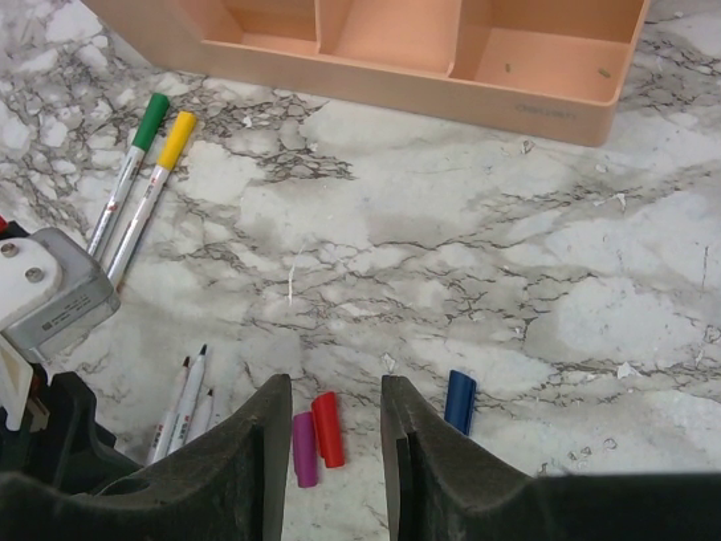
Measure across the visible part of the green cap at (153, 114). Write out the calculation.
True size ~ 4.0 cm
Edges: (140, 147), (162, 95)
Size in the image = sqrt((162 - 140)**2 + (147 - 95)**2) = 56 px
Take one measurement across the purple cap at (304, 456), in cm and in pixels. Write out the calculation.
True size ~ 4.0 cm
Edges: (302, 414), (306, 487)
Size in the image = sqrt((306 - 302)**2 + (487 - 414)**2) = 73 px
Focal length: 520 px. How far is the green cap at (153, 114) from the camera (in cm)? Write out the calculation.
Distance from the camera = focal length * true size / size in the image = 520 * 4.0 / 56 = 37.1 cm
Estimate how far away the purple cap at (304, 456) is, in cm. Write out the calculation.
Distance from the camera = focal length * true size / size in the image = 520 * 4.0 / 73 = 28.5 cm
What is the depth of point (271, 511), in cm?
10.8
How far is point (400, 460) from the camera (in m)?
0.090
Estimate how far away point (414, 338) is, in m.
0.295
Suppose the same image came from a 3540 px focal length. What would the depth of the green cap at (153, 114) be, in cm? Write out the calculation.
Distance from the camera = focal length * true size / size in the image = 3540 * 4.0 / 56 = 252.9 cm
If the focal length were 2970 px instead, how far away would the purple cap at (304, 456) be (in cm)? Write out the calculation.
Distance from the camera = focal length * true size / size in the image = 2970 * 4.0 / 73 = 162.7 cm
